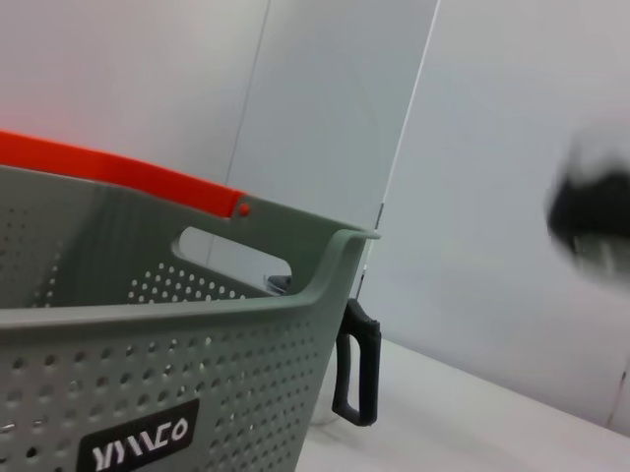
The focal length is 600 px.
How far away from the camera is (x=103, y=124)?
0.482 meters

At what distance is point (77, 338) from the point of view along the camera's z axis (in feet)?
0.628

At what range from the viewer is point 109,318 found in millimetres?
193

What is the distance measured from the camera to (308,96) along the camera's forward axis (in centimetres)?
70.8

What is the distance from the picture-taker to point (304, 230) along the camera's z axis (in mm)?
412

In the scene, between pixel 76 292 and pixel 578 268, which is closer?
pixel 76 292

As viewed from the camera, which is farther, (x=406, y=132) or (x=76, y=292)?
(x=406, y=132)

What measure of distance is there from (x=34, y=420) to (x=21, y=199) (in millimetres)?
277

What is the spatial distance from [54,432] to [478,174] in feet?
2.558

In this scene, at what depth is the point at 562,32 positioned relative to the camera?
0.840 metres

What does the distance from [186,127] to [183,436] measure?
365mm

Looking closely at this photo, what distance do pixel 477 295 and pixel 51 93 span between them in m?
0.645

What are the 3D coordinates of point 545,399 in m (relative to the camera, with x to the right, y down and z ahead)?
(0.325, 0.220, 0.831)

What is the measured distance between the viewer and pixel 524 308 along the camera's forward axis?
2.787ft

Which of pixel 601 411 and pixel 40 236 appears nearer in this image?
pixel 40 236

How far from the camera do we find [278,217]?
1.398 feet

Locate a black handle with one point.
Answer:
(356, 364)

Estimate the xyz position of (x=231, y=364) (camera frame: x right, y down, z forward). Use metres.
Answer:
(-0.034, 0.055, 0.266)
